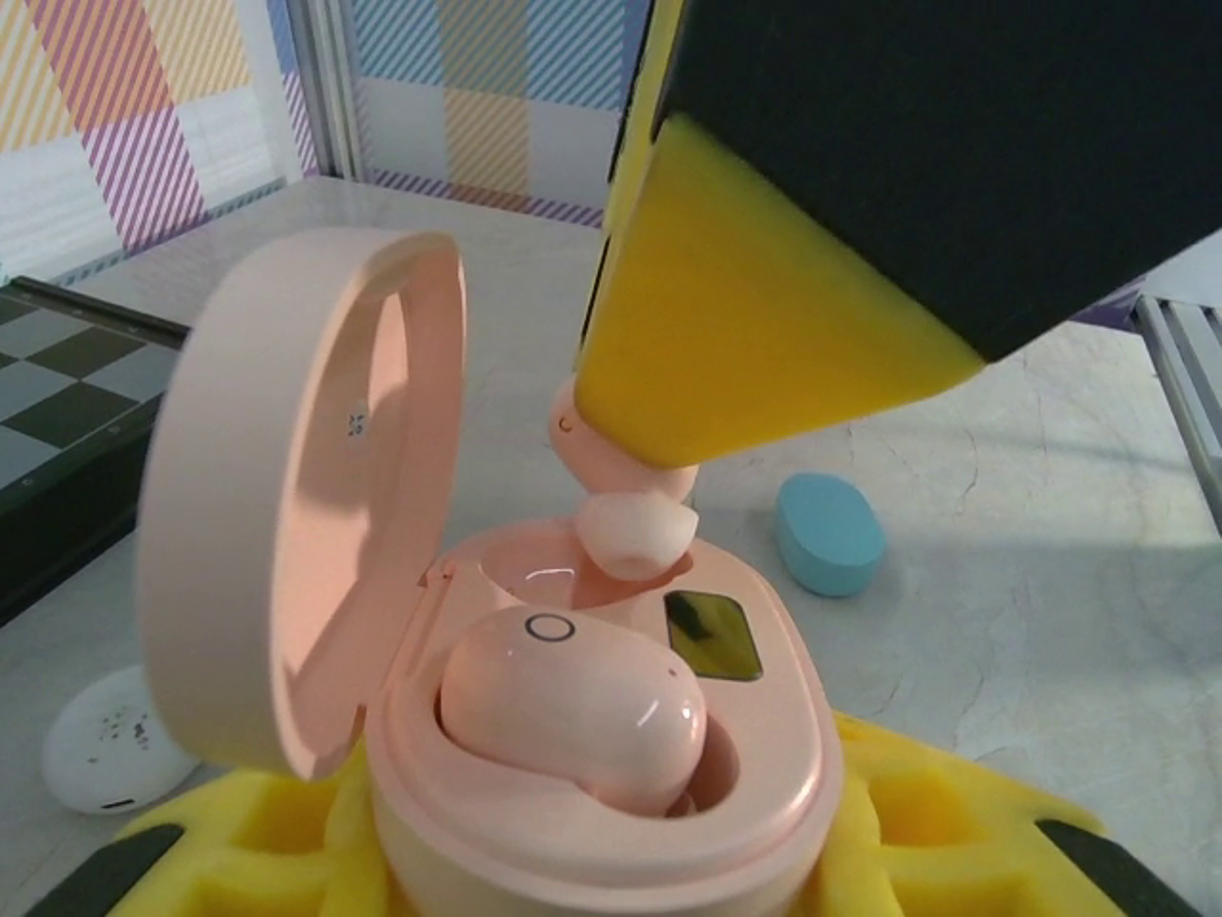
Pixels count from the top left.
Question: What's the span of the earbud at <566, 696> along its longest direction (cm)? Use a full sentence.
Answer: Lengthwise, the earbud at <566, 696> comes in at around 2 centimeters.

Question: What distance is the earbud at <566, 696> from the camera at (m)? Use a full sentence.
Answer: Measured from the camera, the earbud at <566, 696> is 0.05 meters away.

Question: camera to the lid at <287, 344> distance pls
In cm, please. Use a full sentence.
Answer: The range from the camera to the lid at <287, 344> is 5 centimeters.

